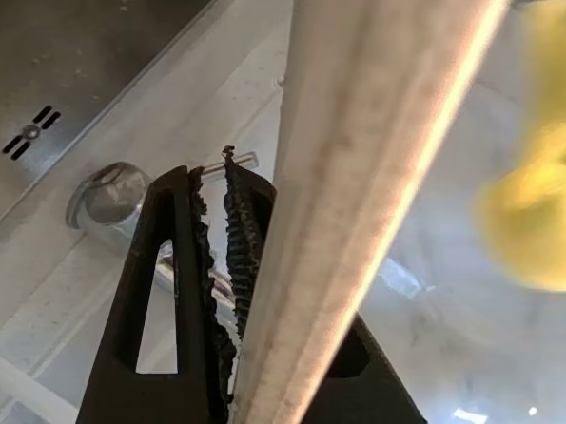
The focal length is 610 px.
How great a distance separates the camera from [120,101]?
1.462ft

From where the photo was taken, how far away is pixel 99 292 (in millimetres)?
471

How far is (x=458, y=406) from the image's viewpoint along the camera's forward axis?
48.4cm

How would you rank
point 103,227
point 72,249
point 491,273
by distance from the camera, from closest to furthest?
point 103,227
point 72,249
point 491,273

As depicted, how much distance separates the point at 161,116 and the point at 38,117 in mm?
99

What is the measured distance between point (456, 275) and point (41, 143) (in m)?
0.342

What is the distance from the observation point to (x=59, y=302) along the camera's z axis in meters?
0.460

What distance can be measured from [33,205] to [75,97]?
92 mm

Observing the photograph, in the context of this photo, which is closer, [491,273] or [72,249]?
[72,249]

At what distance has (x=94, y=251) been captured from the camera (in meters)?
0.474

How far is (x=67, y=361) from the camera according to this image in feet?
1.469

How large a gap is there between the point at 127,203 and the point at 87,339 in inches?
5.54

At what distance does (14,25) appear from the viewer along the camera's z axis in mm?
453

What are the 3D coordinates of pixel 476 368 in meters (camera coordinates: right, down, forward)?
(0.140, 0.118, 0.499)

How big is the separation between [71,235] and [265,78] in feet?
0.767

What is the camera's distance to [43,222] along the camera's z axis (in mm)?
419

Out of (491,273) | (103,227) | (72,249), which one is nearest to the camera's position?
(103,227)

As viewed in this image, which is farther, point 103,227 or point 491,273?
point 491,273

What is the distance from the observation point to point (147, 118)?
1.528 ft

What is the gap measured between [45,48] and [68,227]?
14.2cm

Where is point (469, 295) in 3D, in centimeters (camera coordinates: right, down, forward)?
(14.2, 6.6, 52.4)

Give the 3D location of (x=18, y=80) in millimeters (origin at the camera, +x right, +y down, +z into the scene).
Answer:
(-201, -101, 437)
